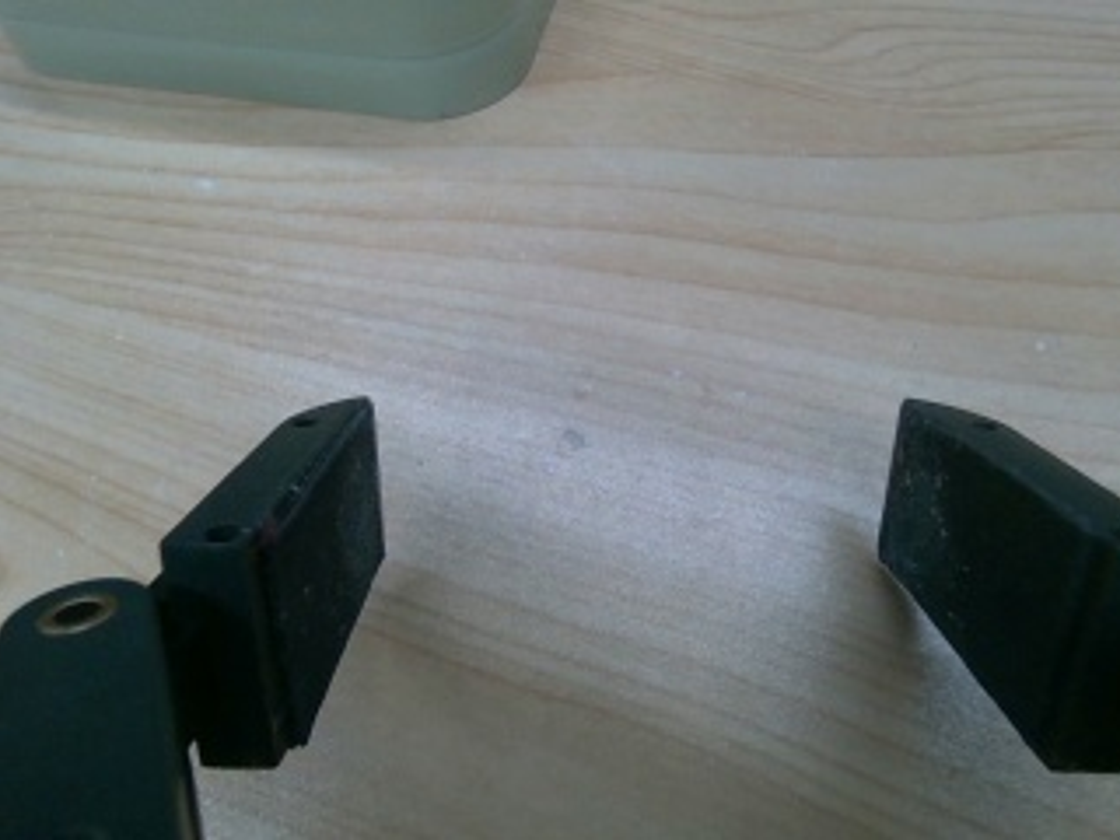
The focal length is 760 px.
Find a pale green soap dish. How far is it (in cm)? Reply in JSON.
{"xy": [418, 61], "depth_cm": 14.3}
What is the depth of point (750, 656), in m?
0.103
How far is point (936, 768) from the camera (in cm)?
9.5
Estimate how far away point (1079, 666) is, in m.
0.064
